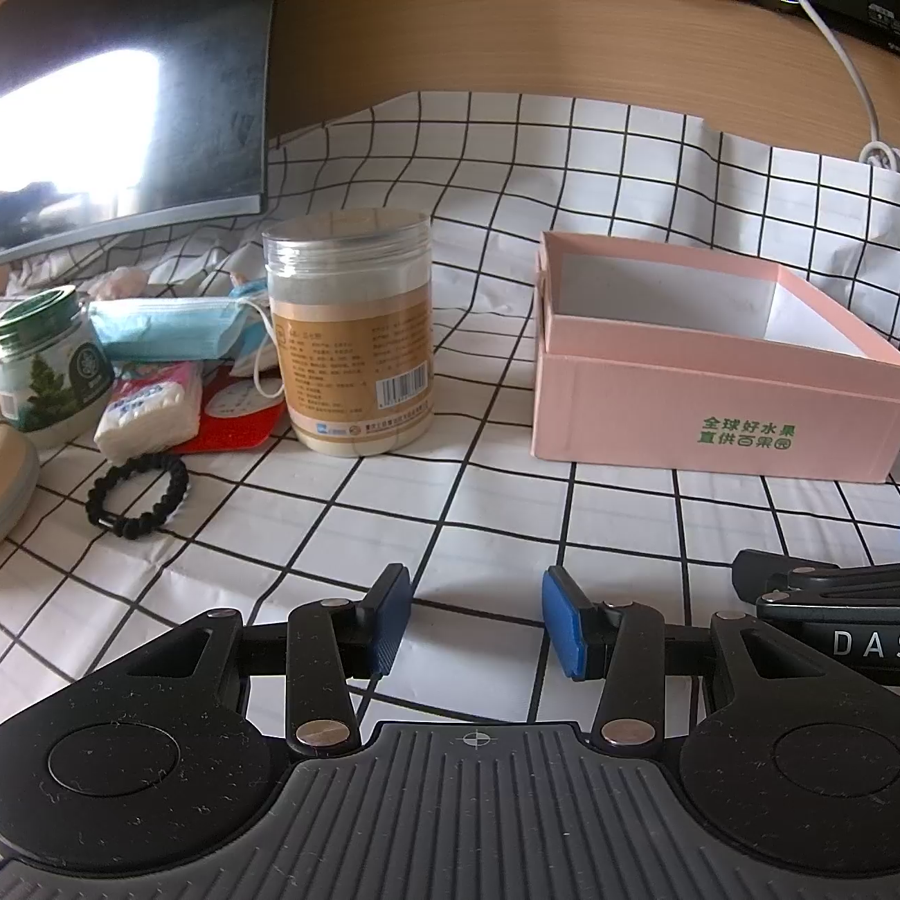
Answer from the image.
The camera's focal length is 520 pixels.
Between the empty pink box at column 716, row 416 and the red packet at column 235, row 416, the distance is 22 centimetres.
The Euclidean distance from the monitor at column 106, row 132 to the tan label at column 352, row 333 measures 41 centimetres.
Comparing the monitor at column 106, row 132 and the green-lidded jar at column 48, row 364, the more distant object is the monitor.
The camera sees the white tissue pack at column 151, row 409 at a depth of 20 centimetres.
